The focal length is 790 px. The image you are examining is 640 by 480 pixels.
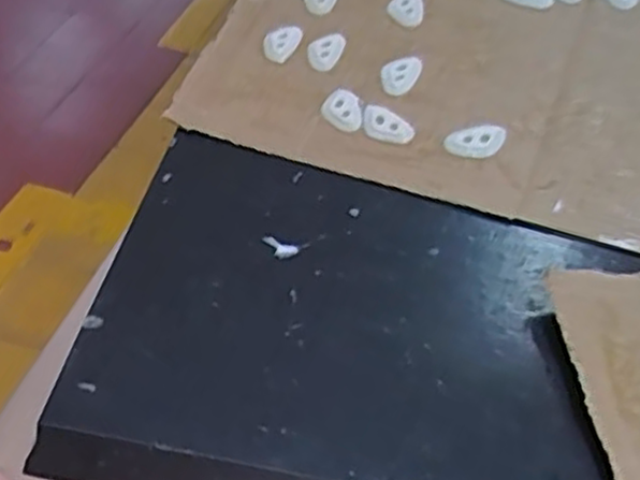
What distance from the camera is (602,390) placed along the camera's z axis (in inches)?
10.09

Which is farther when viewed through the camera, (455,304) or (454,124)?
(454,124)

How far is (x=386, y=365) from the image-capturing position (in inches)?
10.54

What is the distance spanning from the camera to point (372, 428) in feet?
0.81

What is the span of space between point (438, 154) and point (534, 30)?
90mm

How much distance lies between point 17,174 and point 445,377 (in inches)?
63.48

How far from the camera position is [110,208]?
4.801 feet

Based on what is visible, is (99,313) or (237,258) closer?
(99,313)

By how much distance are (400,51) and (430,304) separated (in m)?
0.15

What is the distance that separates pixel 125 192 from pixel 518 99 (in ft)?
4.07

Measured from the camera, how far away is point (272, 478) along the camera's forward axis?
0.23m

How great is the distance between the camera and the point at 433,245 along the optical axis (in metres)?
0.32

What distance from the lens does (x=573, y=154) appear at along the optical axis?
347mm

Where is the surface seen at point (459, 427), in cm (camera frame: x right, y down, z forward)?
(4.2, 5.8, 25.0)

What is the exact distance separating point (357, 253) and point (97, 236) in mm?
1188

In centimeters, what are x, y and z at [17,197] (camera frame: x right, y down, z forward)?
(-57.7, -8.3, 144.1)

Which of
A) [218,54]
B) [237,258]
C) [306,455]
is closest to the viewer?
[306,455]

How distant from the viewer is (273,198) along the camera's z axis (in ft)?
1.09

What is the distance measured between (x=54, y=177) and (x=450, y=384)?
153.3cm

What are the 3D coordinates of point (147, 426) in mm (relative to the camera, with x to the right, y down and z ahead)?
(-53, 57, 235)

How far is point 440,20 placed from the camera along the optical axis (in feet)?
1.30

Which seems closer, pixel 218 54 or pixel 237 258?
pixel 237 258

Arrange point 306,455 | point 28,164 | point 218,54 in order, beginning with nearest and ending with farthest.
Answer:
point 306,455, point 218,54, point 28,164
